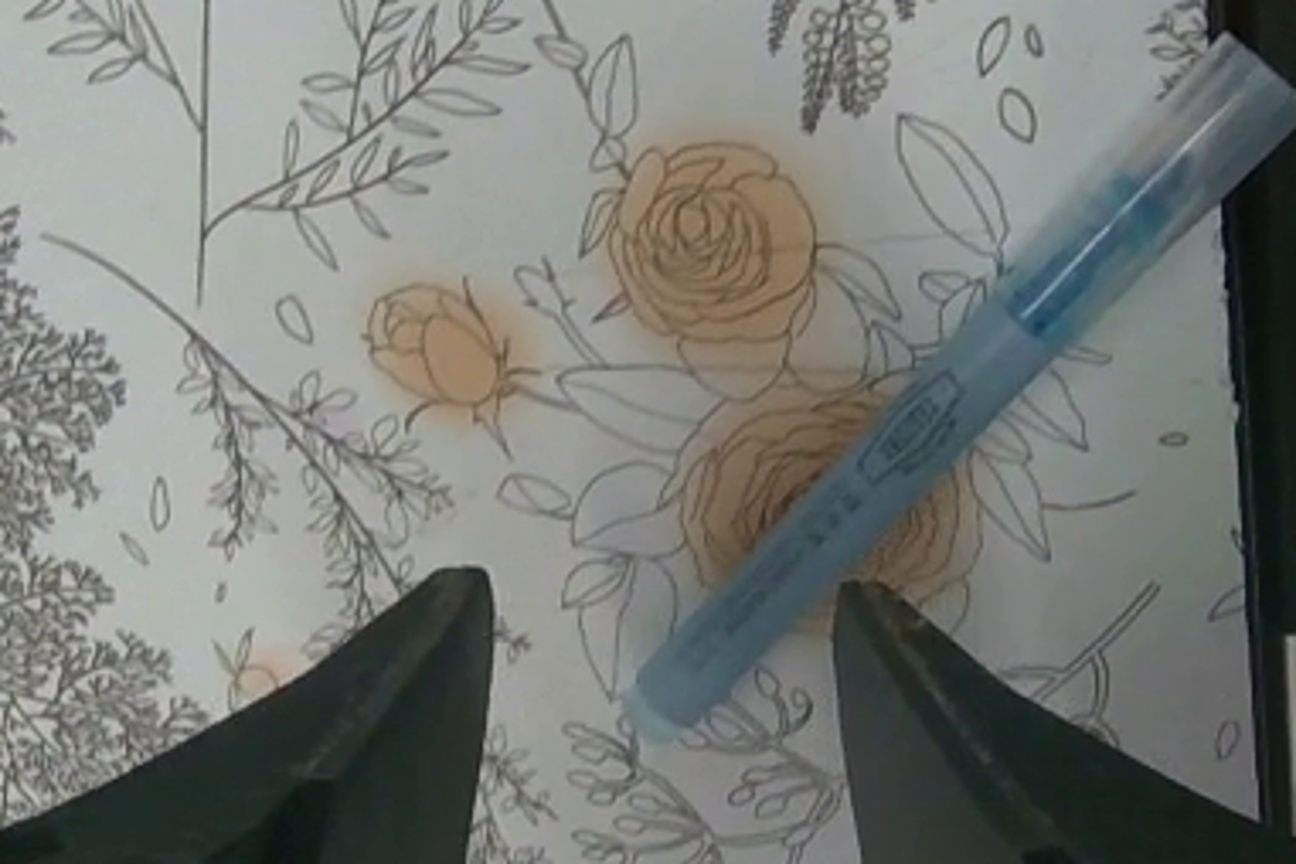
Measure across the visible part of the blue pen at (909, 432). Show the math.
Actual size ≈ 11.7 cm
Opposite edges: (631, 713), (1270, 68)
Apparent size = √((1270 − 631)² + (713 − 68)²) = 908 px
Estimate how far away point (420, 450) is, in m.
0.19
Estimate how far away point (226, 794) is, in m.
0.08
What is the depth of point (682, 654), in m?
0.19
